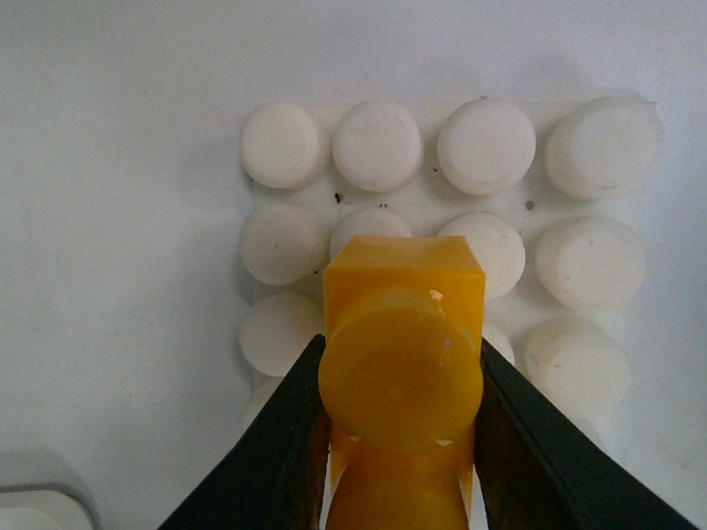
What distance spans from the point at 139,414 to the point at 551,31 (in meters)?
0.219

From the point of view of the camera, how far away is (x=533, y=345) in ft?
0.441

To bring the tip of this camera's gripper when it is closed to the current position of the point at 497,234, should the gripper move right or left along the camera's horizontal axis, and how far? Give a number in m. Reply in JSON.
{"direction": "right", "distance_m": 0.030}

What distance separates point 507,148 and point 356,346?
0.079m

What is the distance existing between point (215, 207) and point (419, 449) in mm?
130

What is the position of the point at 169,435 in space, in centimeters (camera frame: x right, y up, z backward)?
(-8.1, -7.3, -19.4)

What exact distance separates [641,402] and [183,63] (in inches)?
8.02

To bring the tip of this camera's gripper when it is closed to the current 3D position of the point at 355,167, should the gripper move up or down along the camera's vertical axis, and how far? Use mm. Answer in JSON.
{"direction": "up", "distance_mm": 49}

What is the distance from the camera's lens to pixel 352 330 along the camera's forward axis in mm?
72

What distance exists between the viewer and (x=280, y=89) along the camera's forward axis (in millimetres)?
159

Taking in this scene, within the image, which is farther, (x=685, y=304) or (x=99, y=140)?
(x=99, y=140)

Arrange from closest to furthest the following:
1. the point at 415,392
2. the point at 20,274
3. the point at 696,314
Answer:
the point at 415,392
the point at 696,314
the point at 20,274

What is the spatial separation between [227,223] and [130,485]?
0.443 feet

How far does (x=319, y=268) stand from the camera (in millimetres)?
144

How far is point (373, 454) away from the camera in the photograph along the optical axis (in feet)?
0.269

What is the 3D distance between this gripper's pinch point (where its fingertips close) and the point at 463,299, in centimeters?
2.5

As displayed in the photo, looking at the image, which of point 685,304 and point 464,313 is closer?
point 464,313

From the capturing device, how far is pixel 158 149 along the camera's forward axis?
17.4 centimetres

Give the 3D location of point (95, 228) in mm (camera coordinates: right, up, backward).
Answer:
(-110, 19, -187)

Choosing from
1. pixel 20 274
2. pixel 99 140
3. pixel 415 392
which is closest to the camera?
pixel 415 392

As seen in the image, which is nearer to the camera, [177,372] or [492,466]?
[492,466]

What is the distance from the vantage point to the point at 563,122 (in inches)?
4.94

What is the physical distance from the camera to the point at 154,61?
0.169 metres

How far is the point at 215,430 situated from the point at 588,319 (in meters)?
0.151

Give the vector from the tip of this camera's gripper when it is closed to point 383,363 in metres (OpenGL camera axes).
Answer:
(-0.005, 0.004, 0.031)

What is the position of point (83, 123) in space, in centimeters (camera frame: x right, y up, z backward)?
(-11.2, 6.1, -18.1)

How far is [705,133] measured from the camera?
13.2cm
